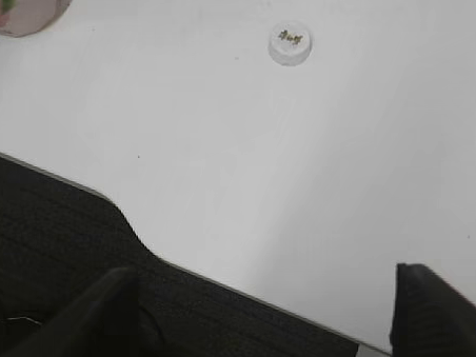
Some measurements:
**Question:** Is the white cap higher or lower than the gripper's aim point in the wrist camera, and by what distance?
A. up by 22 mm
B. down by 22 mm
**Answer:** A

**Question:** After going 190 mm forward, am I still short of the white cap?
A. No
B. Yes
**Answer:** B

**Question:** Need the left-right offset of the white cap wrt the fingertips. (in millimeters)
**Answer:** right by 18 mm

